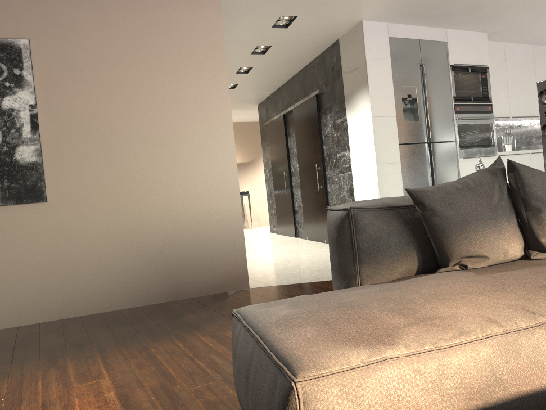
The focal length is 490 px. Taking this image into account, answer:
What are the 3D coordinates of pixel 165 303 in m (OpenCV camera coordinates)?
(-0.81, 0.75, 3.88)

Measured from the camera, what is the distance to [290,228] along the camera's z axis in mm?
8298

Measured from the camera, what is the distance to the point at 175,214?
3.97m

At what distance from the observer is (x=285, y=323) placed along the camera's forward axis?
135 cm

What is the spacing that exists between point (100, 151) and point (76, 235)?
25.4 inches

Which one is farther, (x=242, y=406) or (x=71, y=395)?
(x=71, y=395)

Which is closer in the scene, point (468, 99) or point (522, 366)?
point (522, 366)

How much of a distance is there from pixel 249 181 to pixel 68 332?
28.2ft

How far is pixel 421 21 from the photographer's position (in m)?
5.34

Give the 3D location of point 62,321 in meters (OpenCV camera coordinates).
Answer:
(-1.48, 0.82, 3.69)

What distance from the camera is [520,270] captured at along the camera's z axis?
1.53m

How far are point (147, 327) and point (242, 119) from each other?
860cm

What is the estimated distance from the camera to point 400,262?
1825mm

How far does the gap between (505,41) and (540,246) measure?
5655 mm

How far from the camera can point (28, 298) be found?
3.71m

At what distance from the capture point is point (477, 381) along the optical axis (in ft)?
3.57

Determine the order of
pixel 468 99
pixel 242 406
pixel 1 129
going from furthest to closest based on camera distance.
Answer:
pixel 468 99, pixel 1 129, pixel 242 406

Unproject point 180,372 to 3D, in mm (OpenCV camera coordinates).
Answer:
(-410, 750, 2279)

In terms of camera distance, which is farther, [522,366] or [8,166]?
[8,166]

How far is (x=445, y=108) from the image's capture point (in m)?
5.63

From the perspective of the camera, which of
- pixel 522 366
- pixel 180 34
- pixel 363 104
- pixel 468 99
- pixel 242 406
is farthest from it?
pixel 468 99

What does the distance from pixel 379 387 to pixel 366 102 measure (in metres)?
4.56

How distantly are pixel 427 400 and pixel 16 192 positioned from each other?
3.40 metres
